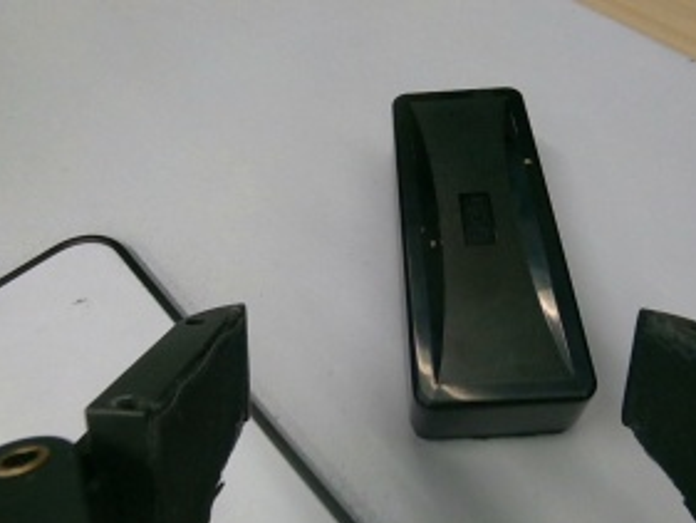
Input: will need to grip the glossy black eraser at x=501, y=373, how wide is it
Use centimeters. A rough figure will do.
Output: roughly 5 cm
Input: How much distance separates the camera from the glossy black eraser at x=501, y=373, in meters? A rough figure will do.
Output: roughly 0.14 m
